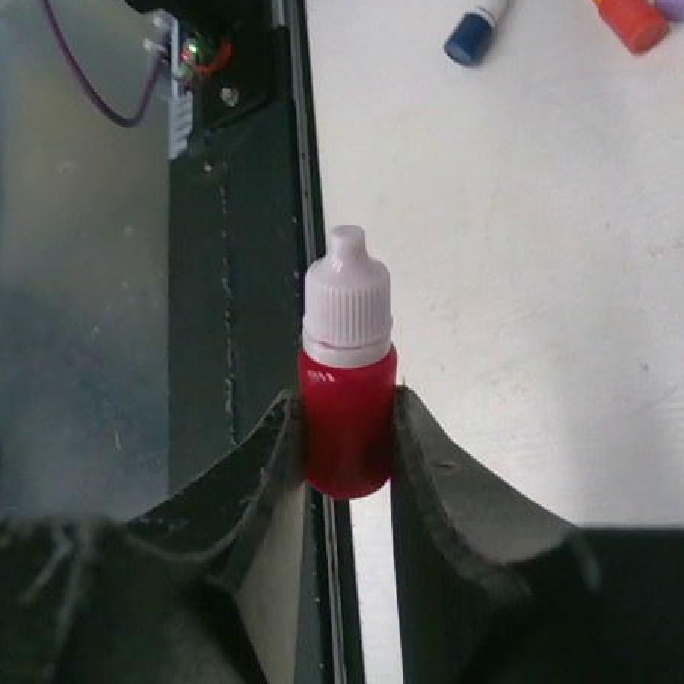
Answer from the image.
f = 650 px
need width of the small red dropper bottle at [348, 360]
(Unit: centimeters)
1.9

Is the blue-capped marker at [468, 43] nearer to the camera than the small red dropper bottle at [348, 360], or the other way round?
small red dropper bottle

